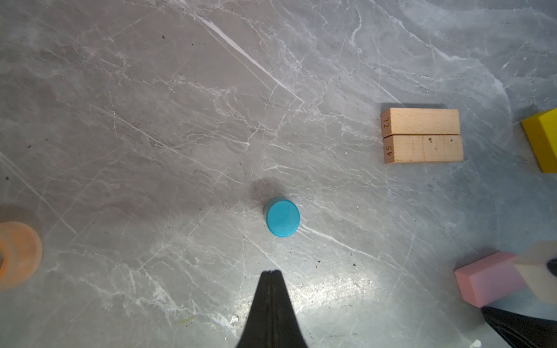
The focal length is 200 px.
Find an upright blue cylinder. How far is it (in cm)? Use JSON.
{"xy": [283, 217], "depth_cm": 16.0}
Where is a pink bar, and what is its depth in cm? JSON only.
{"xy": [488, 283], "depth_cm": 19.0}
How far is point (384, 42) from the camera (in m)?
0.213
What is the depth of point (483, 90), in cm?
22.0
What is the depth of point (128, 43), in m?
0.188
